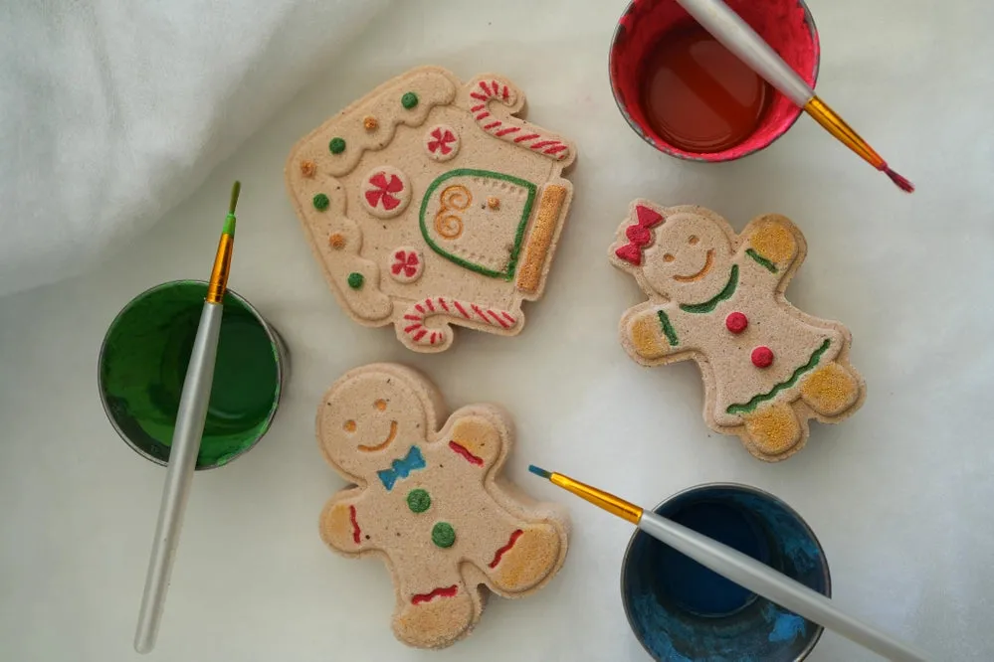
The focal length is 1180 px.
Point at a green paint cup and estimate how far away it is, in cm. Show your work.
Position in the image: (164, 366)
Edges: (100, 350), (280, 394)
Size in pixels = sqrt((280 - 100)^2 + (394 - 350)^2) = 185 px
Actual size: about 6.6 cm
Distance from the camera = focal length * actual size / size in pixels = 1180 * 6.6 / 185 = 42.1 cm
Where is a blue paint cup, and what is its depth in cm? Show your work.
Position in the image: (714, 600)
Edges: (625, 612), (820, 547)
Size in pixels = sqrt((820 - 625)^2 + (612 - 547)^2) = 206 px
Actual size: about 6.9 cm
Distance from the camera = focal length * actual size / size in pixels = 1180 * 6.9 / 206 = 39.5 cm
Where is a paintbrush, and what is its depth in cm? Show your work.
Position in the image: (186, 440)
Edges: (142, 651), (238, 182)
Size in pixels = sqrt((238 - 142)^2 + (651 - 182)^2) = 479 px
Actual size: about 15.7 cm
Distance from the camera = focal length * actual size / size in pixels = 1180 * 15.7 / 479 = 38.7 cm
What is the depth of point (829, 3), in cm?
41.5
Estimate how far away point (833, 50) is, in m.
0.414
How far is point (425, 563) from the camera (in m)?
0.405
